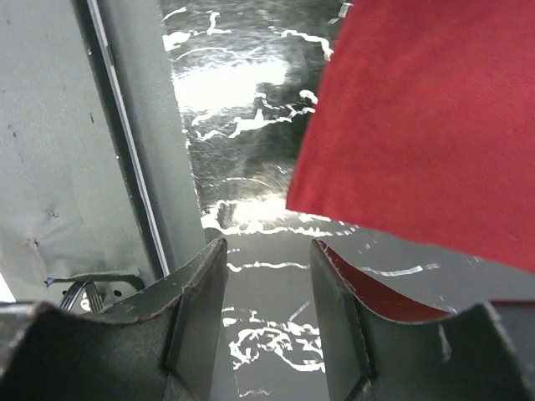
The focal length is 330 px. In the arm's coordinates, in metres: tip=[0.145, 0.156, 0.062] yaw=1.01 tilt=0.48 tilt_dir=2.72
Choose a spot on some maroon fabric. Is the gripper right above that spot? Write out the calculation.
Maroon fabric: at (419, 149)
Spot straight below the gripper: (274, 200)
Gap right in the image ≈ 0.080 m
Gap up in the image ≈ 0.033 m
Image right, in the arm's axes = (cos(yaw), sin(yaw)) = (cos(1.01), sin(1.01)) = (0.532, 0.847)
Image up, in the arm's axes = (-sin(yaw), cos(yaw)) = (-0.847, 0.532)
Move = gap right · image right + gap up · image up = 0.080 · (0.532, 0.847) + 0.033 · (-0.847, 0.532) = (0.015, 0.085) m
Target = tip + move = (0.145, 0.156) + (0.015, 0.085) = (0.160, 0.241) m
Distance to move = √(0.015² + 0.085²) = 0.086 m
Lined up (within 0.02 m)? 0.086 ≥ 0.02, so no
